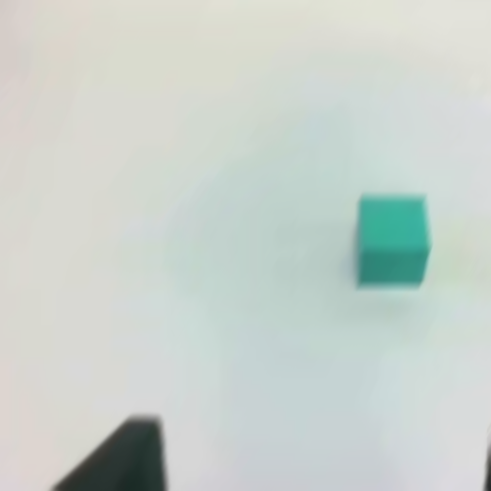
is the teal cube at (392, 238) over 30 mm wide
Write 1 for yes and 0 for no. 1
